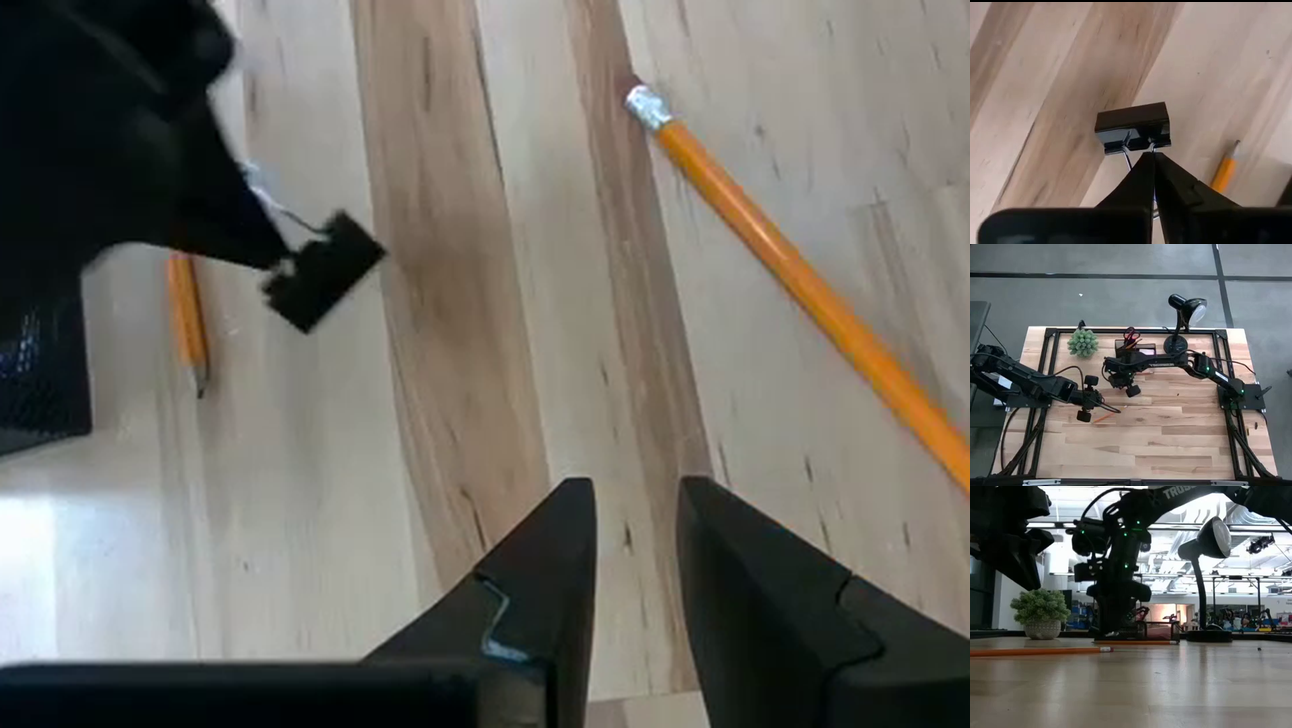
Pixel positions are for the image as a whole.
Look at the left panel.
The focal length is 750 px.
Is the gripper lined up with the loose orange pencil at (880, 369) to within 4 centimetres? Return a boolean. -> false
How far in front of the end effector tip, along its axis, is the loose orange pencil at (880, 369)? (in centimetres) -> About 7.9 centimetres, forward only.
